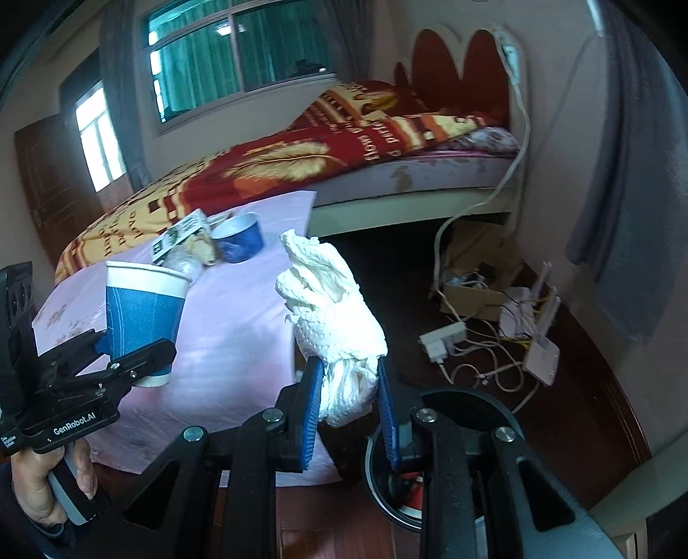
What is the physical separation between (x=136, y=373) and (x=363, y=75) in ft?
7.134

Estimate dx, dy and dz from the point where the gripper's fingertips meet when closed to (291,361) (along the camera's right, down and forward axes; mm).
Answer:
(-49, 20, 93)

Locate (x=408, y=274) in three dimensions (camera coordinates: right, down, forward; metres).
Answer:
(0.237, -0.083, 0.996)

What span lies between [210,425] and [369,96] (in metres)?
1.527

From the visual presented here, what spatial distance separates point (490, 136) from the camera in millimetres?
602

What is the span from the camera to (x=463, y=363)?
2.174 feet

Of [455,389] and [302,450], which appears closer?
[302,450]

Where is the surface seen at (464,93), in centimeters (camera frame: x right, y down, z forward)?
(48.2, -83.5, 76.4)

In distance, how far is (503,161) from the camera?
25.54 inches

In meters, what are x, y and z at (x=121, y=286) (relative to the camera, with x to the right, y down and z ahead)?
(-0.150, -0.007, 0.129)

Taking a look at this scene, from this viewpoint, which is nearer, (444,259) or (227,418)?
(227,418)

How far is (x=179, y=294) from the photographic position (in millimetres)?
159

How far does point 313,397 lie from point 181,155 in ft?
7.751

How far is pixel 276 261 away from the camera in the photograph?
35.5cm

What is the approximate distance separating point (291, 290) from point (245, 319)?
17.7 cm

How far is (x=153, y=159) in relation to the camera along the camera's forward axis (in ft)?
5.153

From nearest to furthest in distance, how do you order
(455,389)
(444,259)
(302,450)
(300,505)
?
(302,450) < (455,389) < (300,505) < (444,259)

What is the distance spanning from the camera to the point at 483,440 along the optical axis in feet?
0.221

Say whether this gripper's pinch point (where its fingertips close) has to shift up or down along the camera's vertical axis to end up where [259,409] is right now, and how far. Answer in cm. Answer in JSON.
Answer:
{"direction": "down", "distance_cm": 6.5}

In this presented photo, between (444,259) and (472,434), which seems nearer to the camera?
(472,434)

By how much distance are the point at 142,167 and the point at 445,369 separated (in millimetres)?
2502

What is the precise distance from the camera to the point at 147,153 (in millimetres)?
1522

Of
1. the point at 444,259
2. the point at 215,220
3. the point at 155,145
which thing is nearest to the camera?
the point at 215,220

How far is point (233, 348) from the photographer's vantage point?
0.244 m

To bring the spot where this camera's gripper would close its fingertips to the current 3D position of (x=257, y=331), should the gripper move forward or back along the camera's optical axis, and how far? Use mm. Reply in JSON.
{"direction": "forward", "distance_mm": 126}

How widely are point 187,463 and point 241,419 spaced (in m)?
0.199

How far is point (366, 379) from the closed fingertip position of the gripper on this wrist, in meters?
0.019
